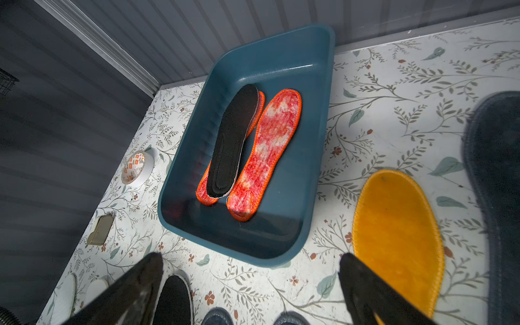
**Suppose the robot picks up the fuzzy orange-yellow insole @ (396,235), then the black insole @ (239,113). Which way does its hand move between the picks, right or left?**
left

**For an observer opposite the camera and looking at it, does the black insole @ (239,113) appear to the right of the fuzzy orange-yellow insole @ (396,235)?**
yes

